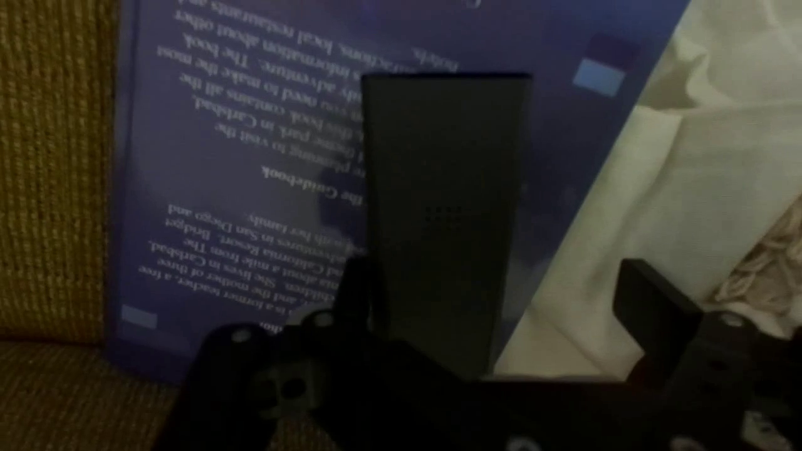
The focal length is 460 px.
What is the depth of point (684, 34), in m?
0.156
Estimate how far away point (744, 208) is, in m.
0.136
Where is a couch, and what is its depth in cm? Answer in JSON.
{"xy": [56, 156], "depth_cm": 16.2}
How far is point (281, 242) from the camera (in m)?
0.158
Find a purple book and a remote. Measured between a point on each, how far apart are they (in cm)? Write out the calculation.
Purple book: pixel (245, 193), depth ≈ 15.1 cm
Remote: pixel (445, 207), depth ≈ 13.8 cm
Difference in the image plane ≈ 6.5 cm
Depth difference = 15.1 - 13.8 = 1.3 cm
Distance = sqrt(difference in the image plane^2 + depth difference^2) = sqrt(6.5^2 + 1.3^2) = 6.6 cm
